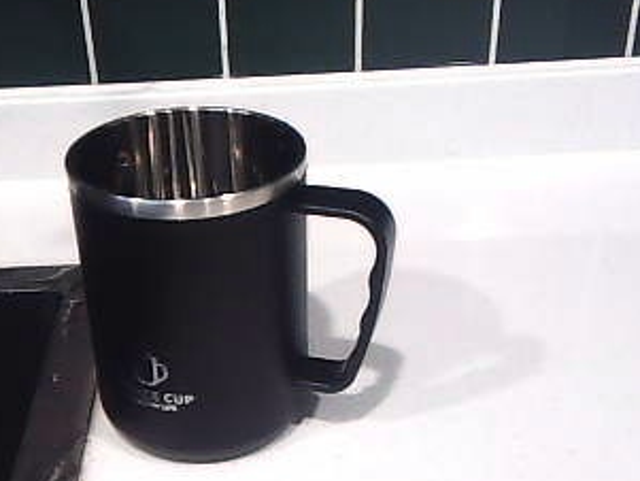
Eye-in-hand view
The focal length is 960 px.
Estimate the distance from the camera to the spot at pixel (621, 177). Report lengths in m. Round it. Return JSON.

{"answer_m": 0.57}

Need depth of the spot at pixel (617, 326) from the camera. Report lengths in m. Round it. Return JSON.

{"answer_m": 0.44}

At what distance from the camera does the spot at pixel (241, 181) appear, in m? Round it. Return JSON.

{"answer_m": 0.37}

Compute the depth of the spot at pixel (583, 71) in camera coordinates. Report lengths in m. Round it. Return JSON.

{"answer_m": 0.58}

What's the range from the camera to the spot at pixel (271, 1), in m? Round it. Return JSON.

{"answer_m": 0.55}

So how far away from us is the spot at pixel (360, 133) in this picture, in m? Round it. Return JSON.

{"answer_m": 0.58}

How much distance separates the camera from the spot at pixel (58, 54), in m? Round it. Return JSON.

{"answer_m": 0.56}

